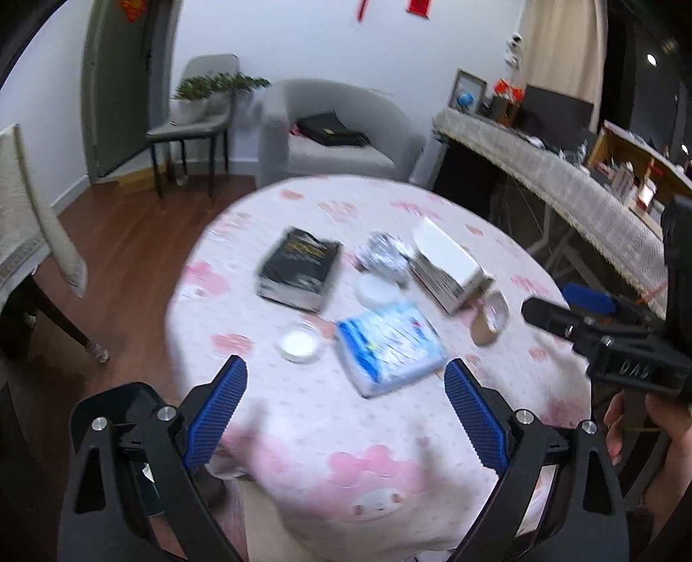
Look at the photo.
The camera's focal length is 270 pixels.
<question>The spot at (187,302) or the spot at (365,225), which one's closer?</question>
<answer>The spot at (187,302)</answer>
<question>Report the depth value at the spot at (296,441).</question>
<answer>13.3 cm</answer>
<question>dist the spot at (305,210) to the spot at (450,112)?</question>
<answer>153.6 cm</answer>
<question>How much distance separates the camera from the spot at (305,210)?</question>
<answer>31.4 cm</answer>
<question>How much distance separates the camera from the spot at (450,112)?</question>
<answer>127.6 cm</answer>
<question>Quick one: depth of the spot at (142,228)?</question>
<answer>100.3 cm</answer>
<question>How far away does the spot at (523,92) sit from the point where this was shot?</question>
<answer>108.6 cm</answer>
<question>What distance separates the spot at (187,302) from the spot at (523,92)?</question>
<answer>204.7 cm</answer>
